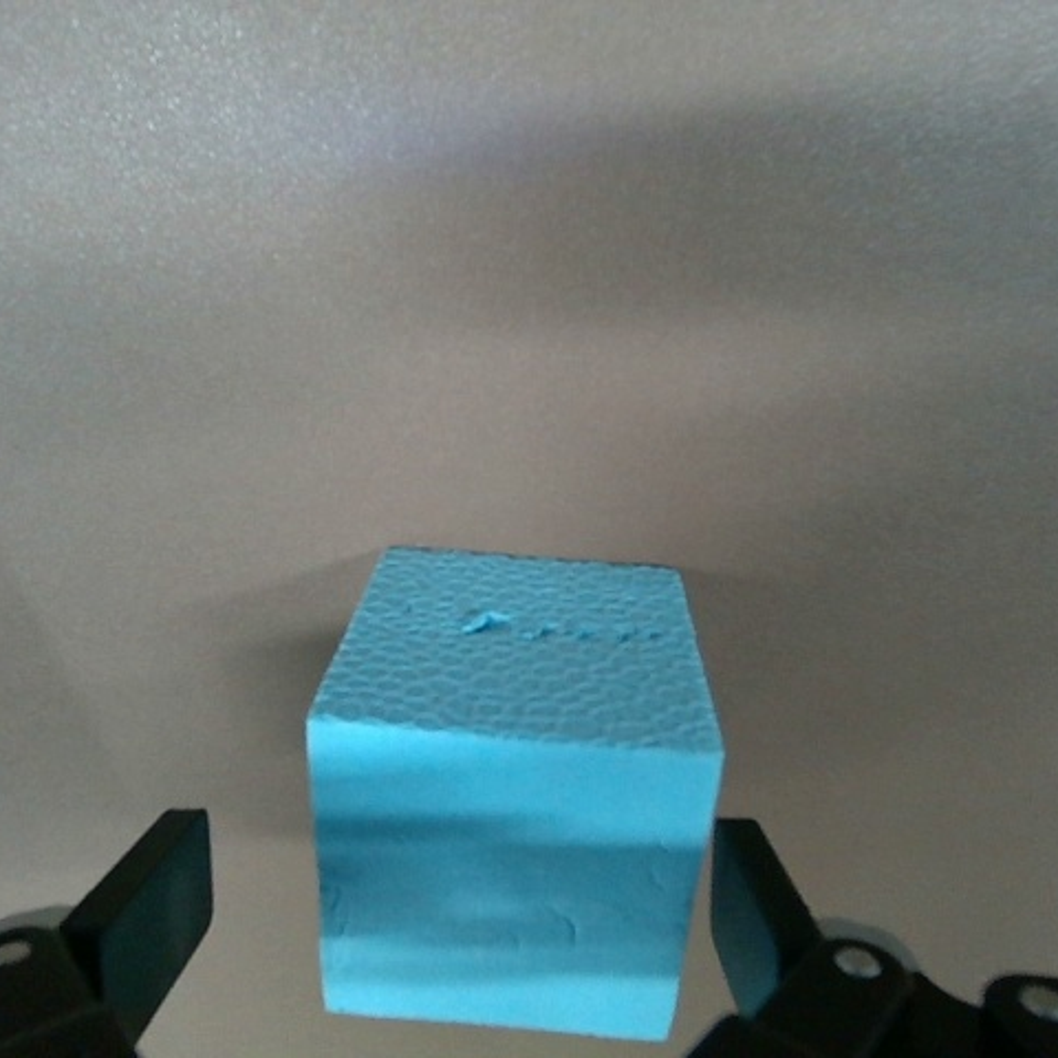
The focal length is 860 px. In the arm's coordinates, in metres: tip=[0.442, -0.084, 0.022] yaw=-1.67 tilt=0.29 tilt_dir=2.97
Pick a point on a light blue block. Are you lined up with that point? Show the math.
Light blue block: at (516, 754)
Spot straight below the gripper: (462, 861)
Offset right in the picture: about 0.012 m
Offset up in the picture: about 0.045 m
Picture right, in the arm's axes = (cos(yaw), sin(yaw)) = (cos(-1.67), sin(-1.67)) = (-0.099, -0.995)
Picture up, in the arm's axes = (-sin(yaw), cos(yaw)) = (0.995, -0.099)
Move = offset right * picture right + offset up * picture up = 0.012 * (-0.099, -0.995) + 0.045 * (0.995, -0.099) = (0.044, -0.016) m
Goal = tip + move = (0.442, -0.084) + (0.044, -0.016) = (0.486, -0.100) m
Distance to move = sqrt(0.044^2 + (-0.016)^2) = 0.047 m
Lined up (within 0.02 m)? 0.047 >= 0.02, so no
